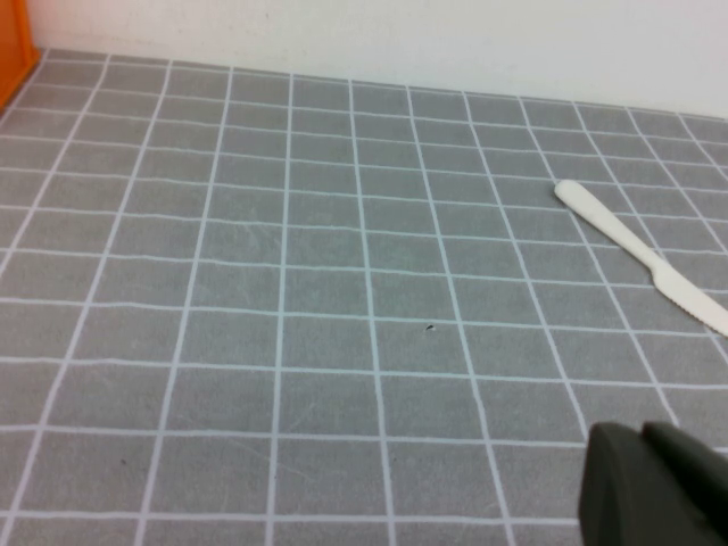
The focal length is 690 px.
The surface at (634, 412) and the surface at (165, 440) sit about 23.1 centimeters from each other.
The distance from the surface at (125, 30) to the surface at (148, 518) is 41.4 centimeters.
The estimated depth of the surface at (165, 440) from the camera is 30.3 centimeters.
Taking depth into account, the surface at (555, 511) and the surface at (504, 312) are 12.4 centimeters apart.
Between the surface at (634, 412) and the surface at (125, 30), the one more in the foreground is the surface at (634, 412).
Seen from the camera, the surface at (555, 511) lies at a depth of 30.6 centimeters.
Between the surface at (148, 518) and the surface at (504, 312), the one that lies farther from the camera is the surface at (504, 312).
